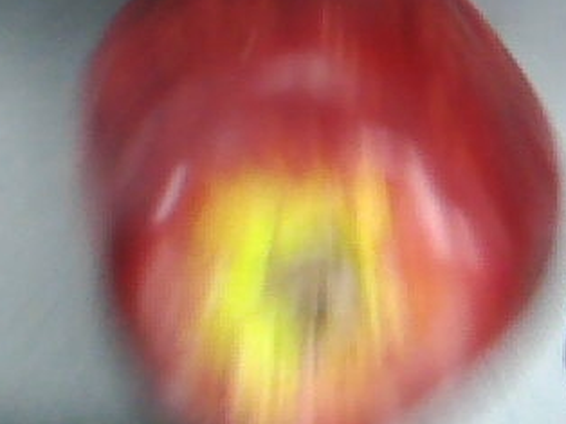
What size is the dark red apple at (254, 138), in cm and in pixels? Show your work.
Physical size: about 8.3 cm
Opposite edges: (128, 2), (467, 368)
Size in the image = sqrt((467 - 128)^2 + (368 - 2)^2) = 499 px
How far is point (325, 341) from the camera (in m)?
0.122
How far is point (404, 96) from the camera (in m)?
0.119
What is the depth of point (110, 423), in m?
0.197
